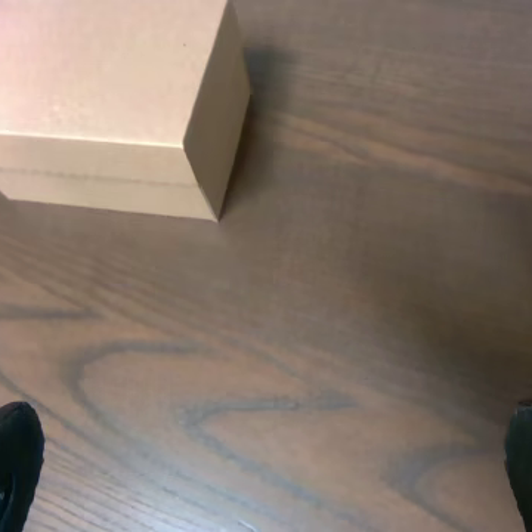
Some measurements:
TCP to the box located at 87,102 along tool axis ... 24.8cm
hand lateral shift for the box located at 87,102 ... Left by 11.7cm
hand-cam up/down offset from the tool axis to the box located at 87,102 ... Up by 3.8cm
